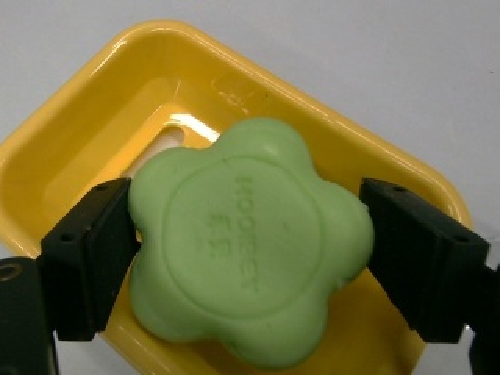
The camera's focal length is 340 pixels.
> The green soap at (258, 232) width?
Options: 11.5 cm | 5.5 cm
5.5 cm
